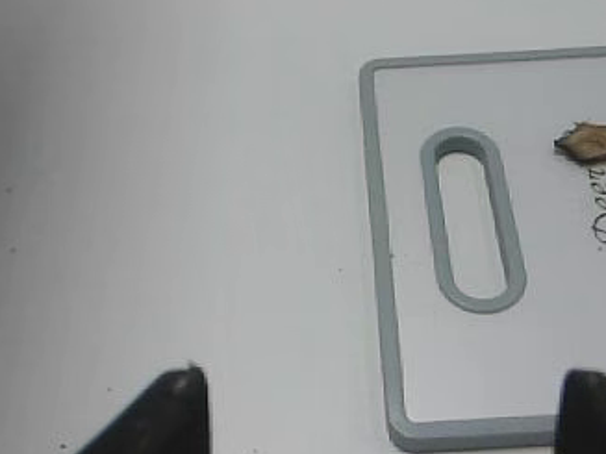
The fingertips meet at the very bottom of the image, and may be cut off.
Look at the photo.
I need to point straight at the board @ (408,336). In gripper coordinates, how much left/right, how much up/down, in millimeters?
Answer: 15 mm to the right, 121 mm down
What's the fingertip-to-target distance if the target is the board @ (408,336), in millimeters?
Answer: approx. 273 mm
